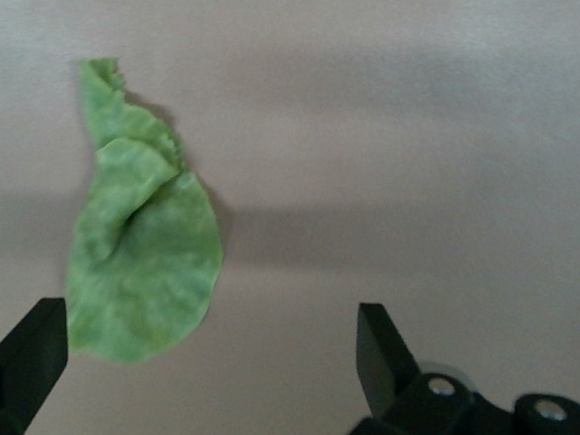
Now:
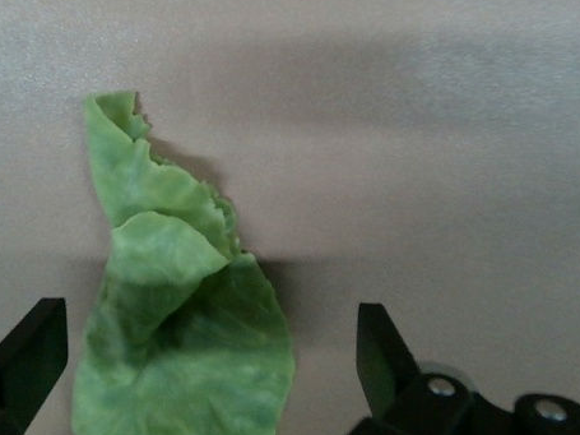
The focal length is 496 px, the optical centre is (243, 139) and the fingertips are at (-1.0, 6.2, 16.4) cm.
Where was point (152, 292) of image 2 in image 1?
[122, 194]
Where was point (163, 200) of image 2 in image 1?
[132, 131]
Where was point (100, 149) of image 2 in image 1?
[89, 96]
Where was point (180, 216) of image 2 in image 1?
[143, 141]
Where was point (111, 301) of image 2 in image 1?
[94, 202]
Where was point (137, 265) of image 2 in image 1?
[112, 175]
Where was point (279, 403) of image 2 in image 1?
[212, 280]
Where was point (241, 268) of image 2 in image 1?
[185, 180]
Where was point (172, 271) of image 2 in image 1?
[137, 178]
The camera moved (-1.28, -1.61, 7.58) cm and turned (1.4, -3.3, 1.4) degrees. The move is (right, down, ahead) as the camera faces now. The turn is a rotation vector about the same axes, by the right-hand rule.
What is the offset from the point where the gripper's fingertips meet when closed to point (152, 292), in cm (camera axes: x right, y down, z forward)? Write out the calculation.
Match in image 1: (122, 194)
Lens distortion: small
Corrected for the turn = (122, 194) rotated by (-1.4, 3.3, -1.4) degrees = (153, 208)
Disparity in y = 208 - 292 = -84 px
Pixels from centre = 208 - 139 = 69 px
Depth = (focal length * move down - pixels from centre * move ahead) / disparity = (496 * (-1.61) - 69 * 7.58) / (-84) = (-798.56 - 523.02) / (-84) = -1321.58 / (-84) = 15.7 cm
Right of the camera = (x - centre x) * depth / focal length = (152 - 243) * 15.7 / 496 = -2.9 cm
Down from the camera = (y - centre y) * depth / focal length = (292 - 139) * 15.7 / 496 = 4.8 cm
From the fingertips = (right, down, depth) - fingertips = (-2.9, 4.8, 15.7) - (-1.0, 6.2, 16.4) = (-1.9, -1.4, -0.7) cm
Between the fingers? maybe
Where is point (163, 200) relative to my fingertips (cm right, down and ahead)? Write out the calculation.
Match in image 1: (132, 131)
Lens distortion: small
Corrected for the turn = (132, 131) rotated by (-1.4, 3.3, -1.4) degrees = (162, 145)
Disparity in y = 145 - 200 = -55 px
Pixels from centre = 145 - 139 = 6 px
Depth = (focal length * move down - pixels from centre * move ahead) / disparity = (496 * (-1.61) - 6 * 7.58) / (-55) = (-798.56 - 45.48) / (-55) = -844.04 / (-55) = 15.3 cm
Right of the camera = (x - centre x) * depth / focal length = (163 - 243) * 15.3 / 496 = -2.5 cm
Down from the camera = (y - centre y) * depth / focal length = (200 - 139) * 15.3 / 496 = 1.9 cm
From the fingertips = (right, down, depth) - fingertips = (-2.5, 1.9, 15.3) - (-1.0, 6.2, 16.4) = (-1.5, -4.3, -1.1) cm
Between the fingers? no
